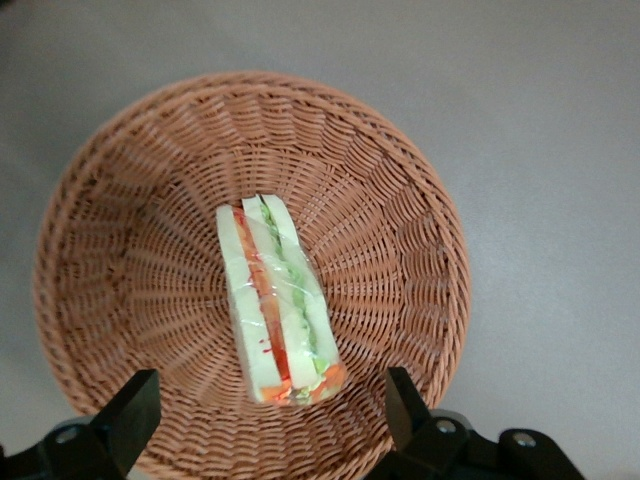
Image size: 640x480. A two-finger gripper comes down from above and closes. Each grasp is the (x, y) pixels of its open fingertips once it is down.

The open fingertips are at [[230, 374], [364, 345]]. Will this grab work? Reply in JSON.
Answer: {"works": true}

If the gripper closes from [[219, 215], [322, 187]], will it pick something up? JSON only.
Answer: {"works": false, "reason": "off_balance"}

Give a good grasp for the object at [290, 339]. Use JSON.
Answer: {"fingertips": [[222, 343], [360, 306]]}

